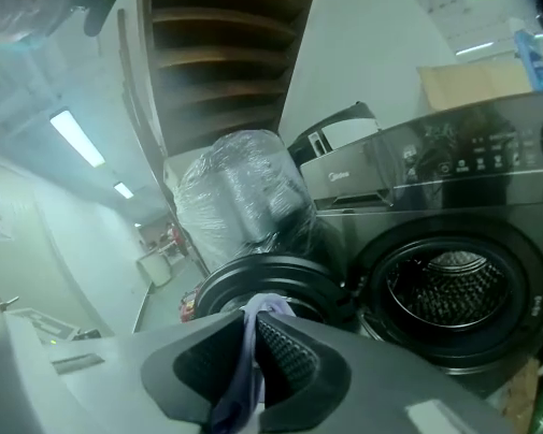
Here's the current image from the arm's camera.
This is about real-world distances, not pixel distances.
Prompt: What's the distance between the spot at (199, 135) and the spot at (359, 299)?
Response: 1384 millimeters

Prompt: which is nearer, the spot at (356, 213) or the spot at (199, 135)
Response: The spot at (356, 213) is in front.

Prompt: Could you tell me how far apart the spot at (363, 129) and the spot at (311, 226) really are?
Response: Somewhere around 662 millimeters.

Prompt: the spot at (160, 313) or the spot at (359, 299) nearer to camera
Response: The spot at (359, 299), I think.

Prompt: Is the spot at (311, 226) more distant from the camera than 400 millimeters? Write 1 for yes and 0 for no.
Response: 1

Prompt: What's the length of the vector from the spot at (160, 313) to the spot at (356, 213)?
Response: Best guess: 2377 millimeters.

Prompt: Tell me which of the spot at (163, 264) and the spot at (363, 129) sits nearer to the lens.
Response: The spot at (363, 129).

